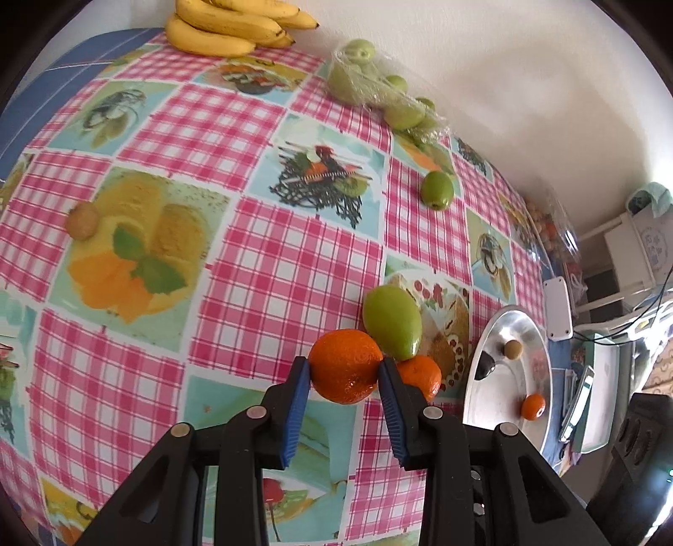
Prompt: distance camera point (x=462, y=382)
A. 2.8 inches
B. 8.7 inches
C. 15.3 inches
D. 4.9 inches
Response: B

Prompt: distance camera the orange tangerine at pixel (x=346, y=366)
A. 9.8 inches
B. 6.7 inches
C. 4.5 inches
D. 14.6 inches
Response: C

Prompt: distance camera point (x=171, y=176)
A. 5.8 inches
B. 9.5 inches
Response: A

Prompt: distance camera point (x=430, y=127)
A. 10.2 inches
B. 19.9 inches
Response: A

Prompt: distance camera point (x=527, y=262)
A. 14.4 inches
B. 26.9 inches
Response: A

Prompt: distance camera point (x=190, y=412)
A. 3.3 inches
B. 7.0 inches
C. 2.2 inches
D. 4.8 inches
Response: D

